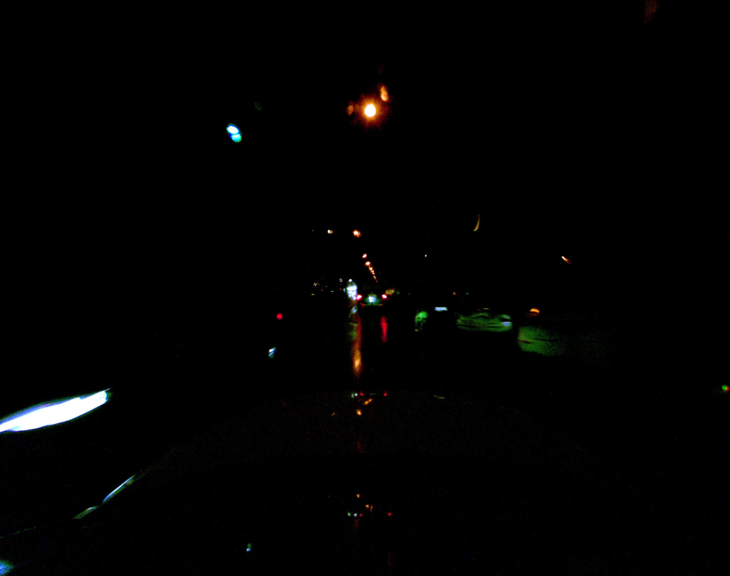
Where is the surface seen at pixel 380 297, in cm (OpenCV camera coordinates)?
(62, 69, 1722)

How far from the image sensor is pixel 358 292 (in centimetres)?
1727

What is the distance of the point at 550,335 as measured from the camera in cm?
429

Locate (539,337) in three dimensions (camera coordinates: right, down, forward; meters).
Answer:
(2.72, 0.82, 4.40)

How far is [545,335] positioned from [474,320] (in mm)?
2674

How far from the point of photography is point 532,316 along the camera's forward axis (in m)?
4.51

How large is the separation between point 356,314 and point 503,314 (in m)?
9.42

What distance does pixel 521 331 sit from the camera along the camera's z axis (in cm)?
467

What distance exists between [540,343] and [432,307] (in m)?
5.59

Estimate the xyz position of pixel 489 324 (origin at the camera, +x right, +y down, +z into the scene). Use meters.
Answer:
(2.87, 0.91, 6.58)

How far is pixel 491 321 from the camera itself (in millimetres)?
6608

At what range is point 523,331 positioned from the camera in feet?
15.2

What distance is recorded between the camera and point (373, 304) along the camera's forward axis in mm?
17169

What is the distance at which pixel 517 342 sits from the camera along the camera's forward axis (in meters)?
4.64

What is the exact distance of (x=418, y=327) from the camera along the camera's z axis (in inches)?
352
